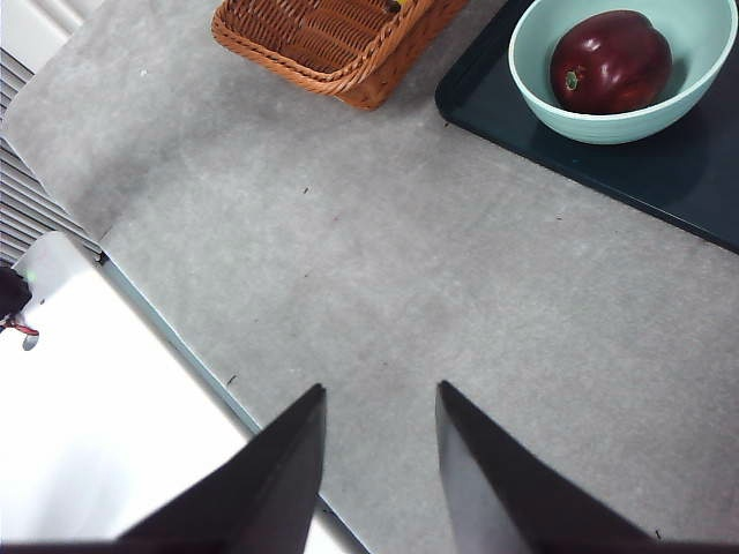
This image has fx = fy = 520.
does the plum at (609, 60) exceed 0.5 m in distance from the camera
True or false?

False.

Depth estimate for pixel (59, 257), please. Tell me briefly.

Relative to the camera, pixel (59, 257) sits at a depth of 0.500 m.

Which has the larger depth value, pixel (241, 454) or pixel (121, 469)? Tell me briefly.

Of pixel (241, 454) and pixel (121, 469), the one with the larger depth is pixel (121, 469).

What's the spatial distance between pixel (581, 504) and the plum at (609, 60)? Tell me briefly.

distance from pixel (581, 504) to the plum at (609, 60) is roughly 0.293 m

